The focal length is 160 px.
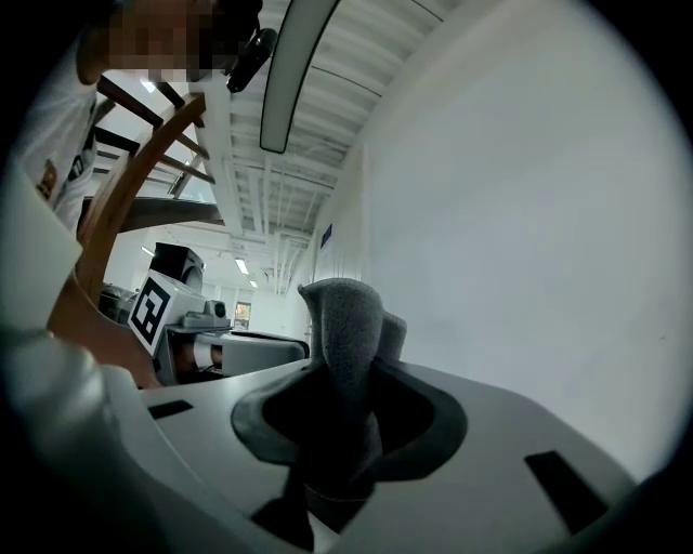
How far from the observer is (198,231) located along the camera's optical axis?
2.405 meters

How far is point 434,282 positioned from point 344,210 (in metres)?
0.875

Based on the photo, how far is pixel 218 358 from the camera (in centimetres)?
11.4

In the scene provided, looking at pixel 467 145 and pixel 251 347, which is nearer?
pixel 251 347

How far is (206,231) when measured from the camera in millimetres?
2411

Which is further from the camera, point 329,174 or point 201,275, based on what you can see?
point 201,275

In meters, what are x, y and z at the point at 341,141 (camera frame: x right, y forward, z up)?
(-0.062, 1.244, 1.245)

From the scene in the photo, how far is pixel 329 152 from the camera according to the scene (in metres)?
1.359

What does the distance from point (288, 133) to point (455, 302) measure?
138.3 centimetres

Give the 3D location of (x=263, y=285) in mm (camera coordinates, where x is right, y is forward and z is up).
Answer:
(-2181, 3928, -215)

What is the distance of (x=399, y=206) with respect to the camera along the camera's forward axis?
513 mm

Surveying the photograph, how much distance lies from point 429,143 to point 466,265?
41.5 centimetres

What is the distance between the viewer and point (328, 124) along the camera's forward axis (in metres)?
1.093

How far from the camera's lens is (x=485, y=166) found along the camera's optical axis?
0.797 ft

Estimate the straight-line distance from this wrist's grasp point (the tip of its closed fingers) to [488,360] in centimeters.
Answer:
27.5

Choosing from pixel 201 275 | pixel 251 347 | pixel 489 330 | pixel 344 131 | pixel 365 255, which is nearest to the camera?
pixel 251 347

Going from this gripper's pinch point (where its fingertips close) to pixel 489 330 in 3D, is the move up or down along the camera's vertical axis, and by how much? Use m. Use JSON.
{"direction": "down", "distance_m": 0.038}

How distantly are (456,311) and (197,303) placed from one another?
0.412m

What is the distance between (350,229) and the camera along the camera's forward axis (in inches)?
35.56

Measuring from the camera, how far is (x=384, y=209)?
593 mm

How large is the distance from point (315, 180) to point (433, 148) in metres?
1.369

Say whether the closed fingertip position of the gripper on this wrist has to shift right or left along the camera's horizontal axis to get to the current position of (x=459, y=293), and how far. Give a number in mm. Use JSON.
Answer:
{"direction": "right", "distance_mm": 227}

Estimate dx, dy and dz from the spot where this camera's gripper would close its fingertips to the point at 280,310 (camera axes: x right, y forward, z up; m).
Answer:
(-1.837, 4.129, -0.857)

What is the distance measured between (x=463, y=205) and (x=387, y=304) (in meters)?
0.342

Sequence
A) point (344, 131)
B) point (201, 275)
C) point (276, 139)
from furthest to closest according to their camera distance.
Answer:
point (201, 275) > point (344, 131) > point (276, 139)

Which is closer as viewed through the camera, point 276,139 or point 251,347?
point 251,347

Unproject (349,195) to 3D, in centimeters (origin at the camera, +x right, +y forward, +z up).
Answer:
(0.5, 102.0, 54.3)
